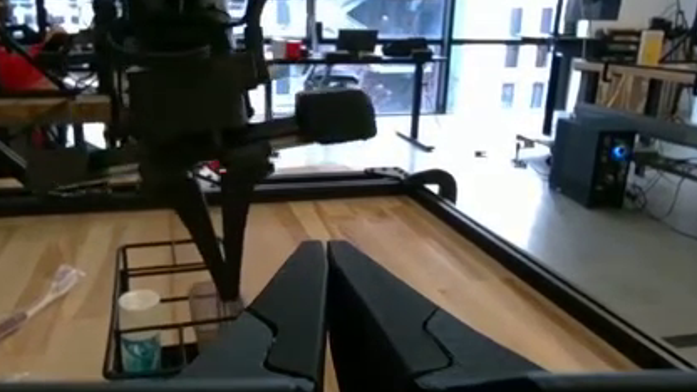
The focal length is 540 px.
[INFO] distance camera to the spot at pixel <71, 339>: 42 cm
[INFO] distance camera to the spot at pixel <22, 94>: 156 cm
[INFO] distance camera to the spot at pixel <582, 349>: 47 cm
